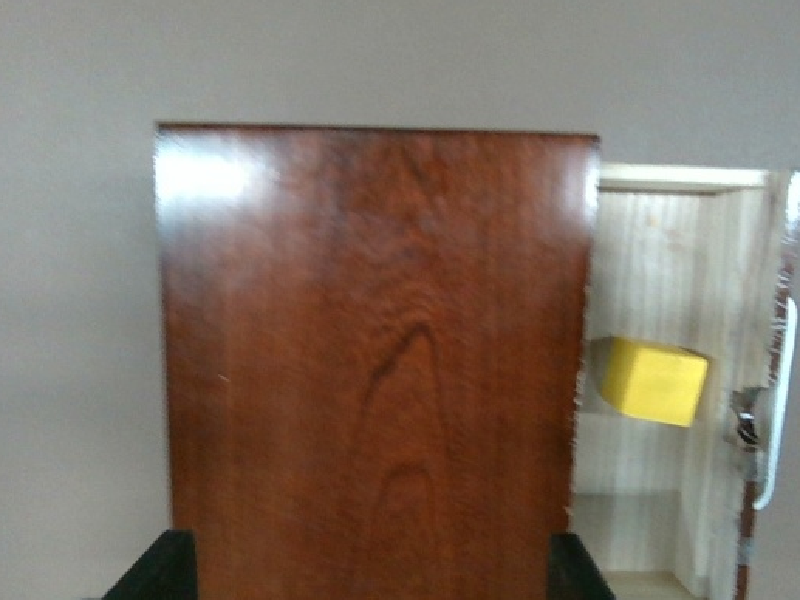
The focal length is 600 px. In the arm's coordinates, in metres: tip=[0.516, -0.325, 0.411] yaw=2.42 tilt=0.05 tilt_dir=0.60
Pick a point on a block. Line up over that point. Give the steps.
Block: pixel (653, 381)
Spot straight below the gripper: (396, 393)
Offset right in the image ≈ 0.175 m
Offset up in the image ≈ -0.005 m
Image right, in the arm's axes = (cos(yaw), sin(yaw)) = (cos(2.42), sin(2.42)) = (-0.751, 0.661)
Image up, in the arm's axes = (-sin(yaw), cos(yaw)) = (-0.661, -0.751)
Move = offset right × image right + offset up × image up = 0.175 × (-0.751, 0.661) + (-0.005) × (-0.661, -0.751) = (-0.128, 0.119) m
New position = tip + move = (0.516, -0.325) + (-0.128, 0.119) = (0.388, -0.206) m
Length of the move = √((-0.128)² + 0.119²) = 0.175 m
Already lined up (within 0.02 m)? 0.175 ≥ 0.02, so no
